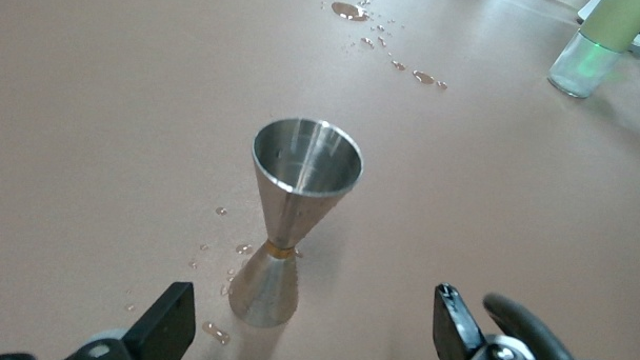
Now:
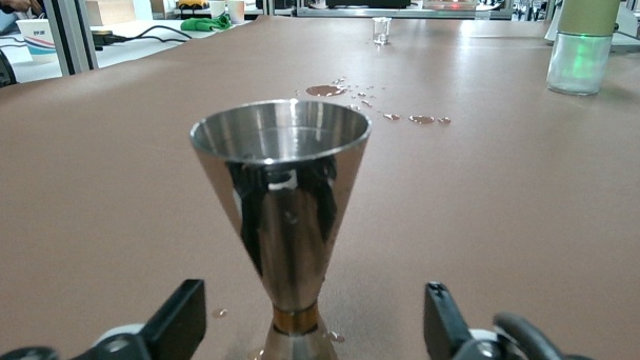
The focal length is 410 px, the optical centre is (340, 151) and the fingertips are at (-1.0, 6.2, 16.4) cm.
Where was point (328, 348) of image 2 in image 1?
[293, 268]
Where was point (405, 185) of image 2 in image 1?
[385, 143]
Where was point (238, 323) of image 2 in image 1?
[234, 221]
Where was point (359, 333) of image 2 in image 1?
[313, 254]
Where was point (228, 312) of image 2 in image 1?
[228, 211]
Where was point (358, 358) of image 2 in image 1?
[308, 271]
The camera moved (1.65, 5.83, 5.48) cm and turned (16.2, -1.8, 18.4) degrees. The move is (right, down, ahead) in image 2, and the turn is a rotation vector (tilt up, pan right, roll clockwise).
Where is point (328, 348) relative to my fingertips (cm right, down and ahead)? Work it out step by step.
In image 1: (293, 268)
Lens distortion: small
Corrected for the turn = (293, 268) rotated by (-16.2, 1.8, -18.4) degrees = (365, 415)
Disparity in y = 415 - 348 = 67 px
Pixels from centre = 415 - 151 = 264 px
Depth = (focal length * move down - pixels from centre * move ahead) / disparity = (410 * 5.83 - 264 * 5.48) / 67 = (2390.3 - 1446.72) / 67 = 943.58 / 67 = 14.1 cm
Right of the camera = (x - centre x) * depth / focal length = (328 - 340) * 14.1 / 410 = -0.4 cm
Down from the camera = (y - centre y) * depth / focal length = (348 - 151) * 14.1 / 410 = 6.8 cm
From the fingertips = (right, down, depth) - fingertips = (-0.4, 6.8, 14.1) - (-1.0, 6.2, 16.4) = (0.6, 0.6, -2.3) cm
Would the fingertips close on that exact spot? yes
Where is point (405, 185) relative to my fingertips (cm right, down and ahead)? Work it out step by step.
In image 1: (385, 143)
Lens distortion: small
Corrected for the turn = (385, 143) rotated by (-16.2, 1.8, -18.4) degrees = (413, 243)
Disparity in y = 243 - 185 = 58 px
Pixels from centre = 243 - 151 = 92 px
Depth = (focal length * move down - pixels from centre * move ahead) / disparity = (410 * 5.83 - 92 * 5.48) / 58 = (2390.3 - 504.16) / 58 = 1886.14 / 58 = 32.5 cm
Right of the camera = (x - centre x) * depth / focal length = (405 - 340) * 32.5 / 410 = 5.2 cm
Down from the camera = (y - centre y) * depth / focal length = (185 - 151) * 32.5 / 410 = 2.7 cm
From the fingertips = (right, down, depth) - fingertips = (5.2, 2.7, 32.5) - (-1.0, 6.2, 16.4) = (6.2, -3.5, 16.1) cm
Would the fingertips close on that exact spot? no
